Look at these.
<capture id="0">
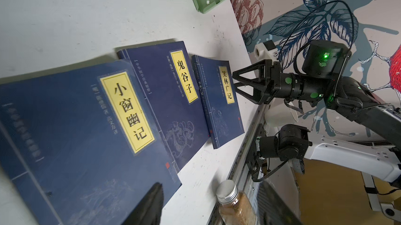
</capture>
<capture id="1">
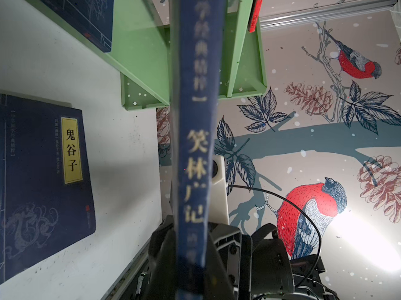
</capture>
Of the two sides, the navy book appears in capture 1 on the left.
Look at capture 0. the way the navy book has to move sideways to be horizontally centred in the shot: right.
